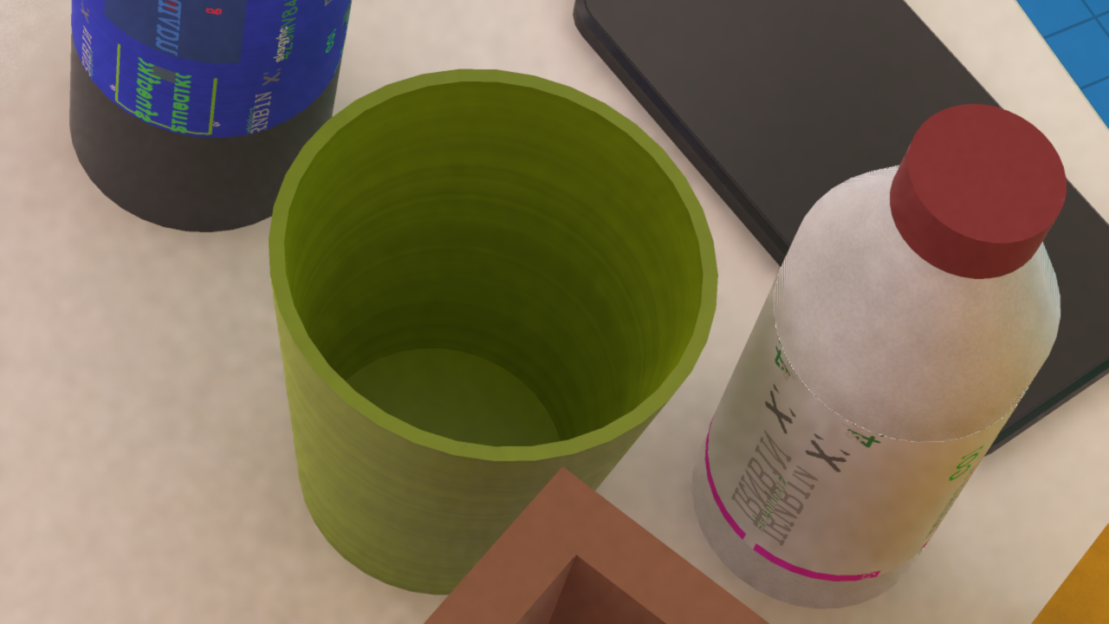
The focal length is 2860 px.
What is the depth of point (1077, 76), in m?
1.607
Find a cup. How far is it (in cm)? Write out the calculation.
Location: (476, 309)
Opposite edges: (292, 425), (669, 157)
Span in the image = √((669 - 292)² + (425 - 157)²) = 463 px
Physical span ≈ 9.3 cm
Distance from the camera = focal length · physical span / span in the image = 2860 · 9.3 / 463 = 57.4 cm
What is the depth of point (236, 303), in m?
0.642
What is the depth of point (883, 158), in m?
0.680
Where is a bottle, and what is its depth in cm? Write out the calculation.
Location: (885, 361)
Opposite edges: (768, 293), (1010, 414)
Span in the image = √((1010 - 768)² + (414 - 293)²) = 271 px
Physical span ≈ 5.3 cm
Distance from the camera = focal length · physical span / span in the image = 2860 · 5.3 / 271 = 55.9 cm
